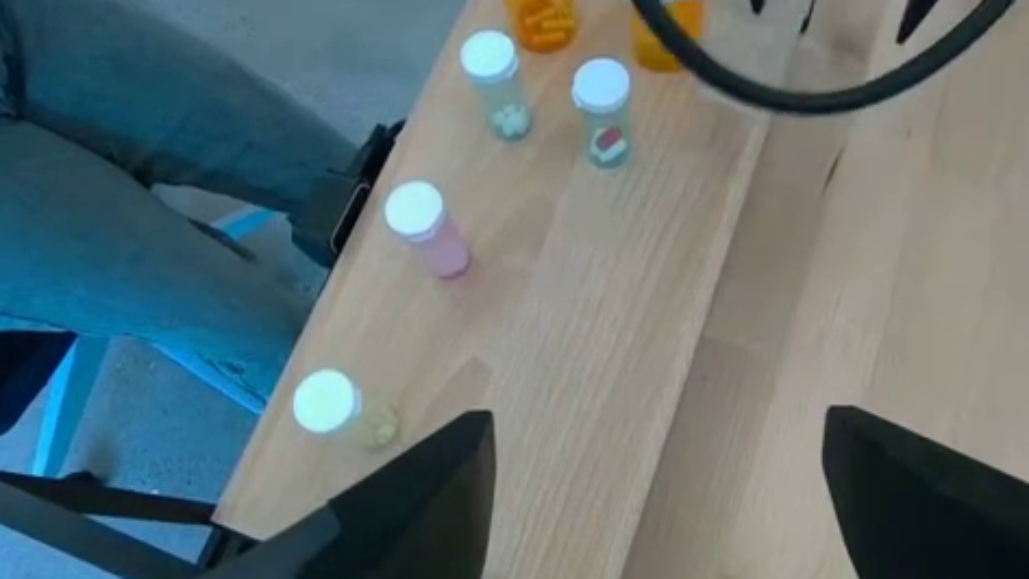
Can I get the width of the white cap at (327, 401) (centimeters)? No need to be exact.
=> about 3 cm
